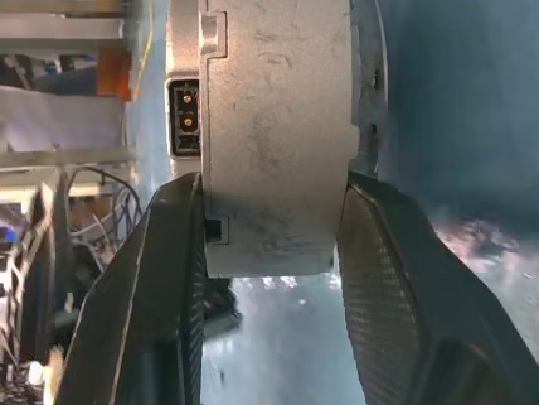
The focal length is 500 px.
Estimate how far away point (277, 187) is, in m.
0.09
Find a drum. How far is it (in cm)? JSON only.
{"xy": [272, 82], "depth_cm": 8.5}
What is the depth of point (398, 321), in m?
0.07
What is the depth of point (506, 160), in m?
0.10
